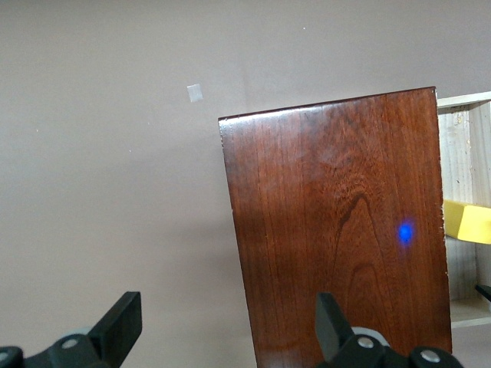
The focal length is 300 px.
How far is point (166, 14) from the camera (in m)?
0.527
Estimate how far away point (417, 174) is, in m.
0.353
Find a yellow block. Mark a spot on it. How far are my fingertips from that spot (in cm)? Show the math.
Where the fingertips would meet: pixel (229, 299), depth ≈ 16.4 cm
Yellow block: pixel (468, 221), depth ≈ 39.8 cm
Forward = object depth - fingertip depth = 39.8 - 16.4 = 23.4 cm
Right of the fingertips ≈ 30.8 cm
Down from the fingertips ≈ -1.5 cm
Distance = sqrt(forward^2 + right^2 + down^2) = sqrt(23.4^2 + 30.8^2 + (-1.5)^2) = 38.7 cm
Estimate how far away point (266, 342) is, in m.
0.385
